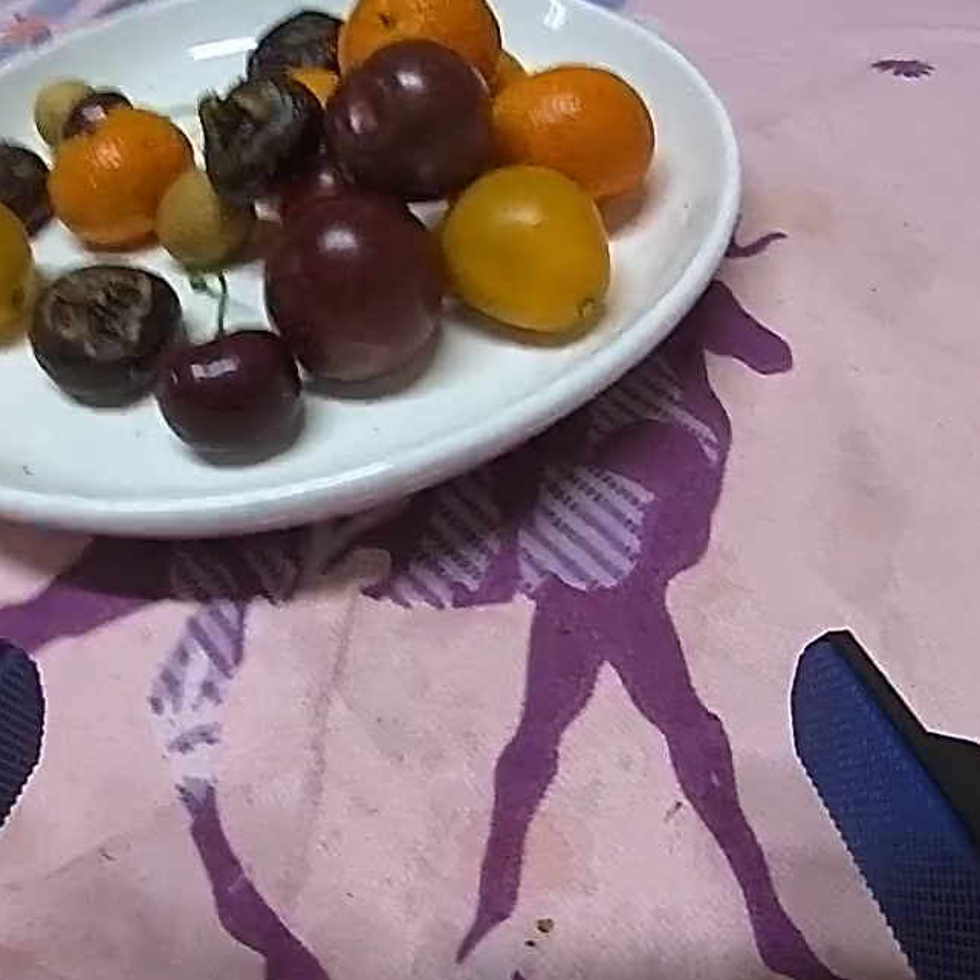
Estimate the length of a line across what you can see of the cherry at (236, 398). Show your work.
True span ≈ 2.9 cm
Edge pixels: (173, 430), (297, 368)
Apparent span = √((297 − 173)² + (430 − 368)²) = 139 px
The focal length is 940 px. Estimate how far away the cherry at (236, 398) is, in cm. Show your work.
Distance from the camera = focal length × true span ÷ apparent span = 940 × 2.9 ÷ 139 = 19.6 cm
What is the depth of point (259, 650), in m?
0.171
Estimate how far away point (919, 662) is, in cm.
15.5
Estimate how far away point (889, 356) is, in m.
0.213
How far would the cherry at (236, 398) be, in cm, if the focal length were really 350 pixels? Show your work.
Distance from the camera = focal length × true span ÷ apparent span = 350 × 2.9 ÷ 139 = 7.3 cm
